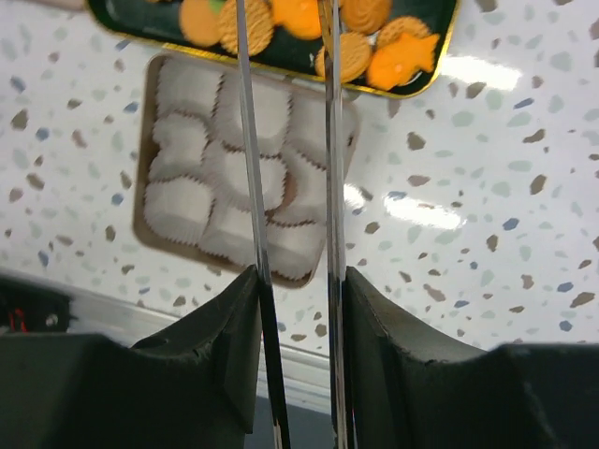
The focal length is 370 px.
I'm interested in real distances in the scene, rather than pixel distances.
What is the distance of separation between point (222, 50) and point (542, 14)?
276 mm

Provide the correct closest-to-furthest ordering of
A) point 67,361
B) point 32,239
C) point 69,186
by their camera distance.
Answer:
1. point 67,361
2. point 69,186
3. point 32,239

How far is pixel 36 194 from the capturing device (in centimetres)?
41.6

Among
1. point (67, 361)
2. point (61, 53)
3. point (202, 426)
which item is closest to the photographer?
point (67, 361)

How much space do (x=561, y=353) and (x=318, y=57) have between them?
1.065 ft

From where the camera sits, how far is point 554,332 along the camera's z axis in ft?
1.37

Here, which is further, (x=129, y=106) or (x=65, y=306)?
(x=65, y=306)

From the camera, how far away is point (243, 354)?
0.315ft

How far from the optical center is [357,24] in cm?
30.4

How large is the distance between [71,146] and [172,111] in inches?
5.41

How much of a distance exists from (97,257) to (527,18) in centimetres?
50.5

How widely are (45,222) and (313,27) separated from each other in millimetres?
373

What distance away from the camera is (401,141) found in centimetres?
35.6

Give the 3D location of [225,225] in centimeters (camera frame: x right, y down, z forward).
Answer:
(-8.9, -0.5, 40.1)

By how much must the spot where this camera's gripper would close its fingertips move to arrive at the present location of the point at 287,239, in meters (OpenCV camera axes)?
(-0.018, -0.008, 0.228)

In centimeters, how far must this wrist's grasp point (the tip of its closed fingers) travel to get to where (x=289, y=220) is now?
22.0

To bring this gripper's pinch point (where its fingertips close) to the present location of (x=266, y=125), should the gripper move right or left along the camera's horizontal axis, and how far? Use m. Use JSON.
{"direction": "left", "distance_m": 0.036}

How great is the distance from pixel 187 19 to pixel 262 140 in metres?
0.12

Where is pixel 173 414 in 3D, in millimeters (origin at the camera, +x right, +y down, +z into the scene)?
(-20, 28, 55)

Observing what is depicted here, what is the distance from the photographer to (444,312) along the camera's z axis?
421 millimetres

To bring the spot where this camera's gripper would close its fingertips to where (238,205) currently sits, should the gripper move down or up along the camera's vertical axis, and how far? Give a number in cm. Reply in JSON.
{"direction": "up", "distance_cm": 4.3}

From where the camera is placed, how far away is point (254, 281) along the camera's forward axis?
0.12 metres

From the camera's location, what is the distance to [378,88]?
12.35 inches

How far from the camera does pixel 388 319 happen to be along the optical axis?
9.1cm

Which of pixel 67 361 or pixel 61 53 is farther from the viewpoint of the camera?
pixel 61 53

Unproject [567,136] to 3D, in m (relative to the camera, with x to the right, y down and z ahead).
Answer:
(0.243, -0.088, 0.339)

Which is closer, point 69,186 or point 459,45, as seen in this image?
point 459,45
